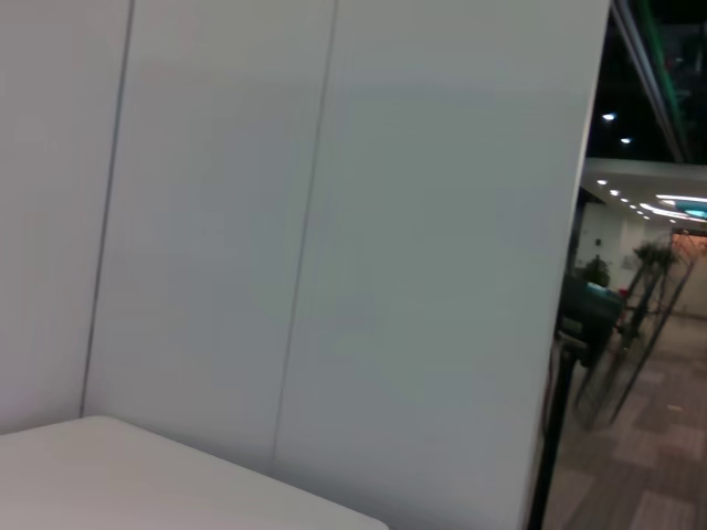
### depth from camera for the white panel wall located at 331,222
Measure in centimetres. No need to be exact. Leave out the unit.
102

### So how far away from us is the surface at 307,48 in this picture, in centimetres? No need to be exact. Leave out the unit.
103

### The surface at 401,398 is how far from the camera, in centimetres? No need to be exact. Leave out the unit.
97

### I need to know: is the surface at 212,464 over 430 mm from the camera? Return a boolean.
true

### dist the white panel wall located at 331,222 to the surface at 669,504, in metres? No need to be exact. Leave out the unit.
2.80

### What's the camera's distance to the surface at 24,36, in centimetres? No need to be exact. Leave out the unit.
100

